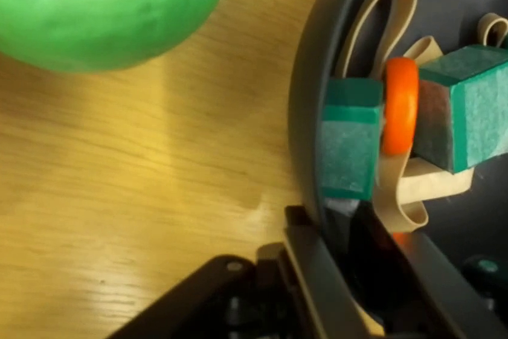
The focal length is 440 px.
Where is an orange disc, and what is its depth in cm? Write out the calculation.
Pixel: (402, 78)
Edges: (398, 154), (402, 57)
Apparent size = sqrt((402 - 398)^2 + (154 - 57)^2) = 97 px
Real size ≈ 3.8 cm
Depth = focal length * real size / apparent size = 440 * 3.8 / 97 = 17.2 cm
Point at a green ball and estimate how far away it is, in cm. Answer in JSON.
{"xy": [77, 12], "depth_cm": 9.1}
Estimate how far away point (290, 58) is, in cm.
17.8
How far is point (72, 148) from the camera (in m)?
0.163
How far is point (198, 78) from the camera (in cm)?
17.0
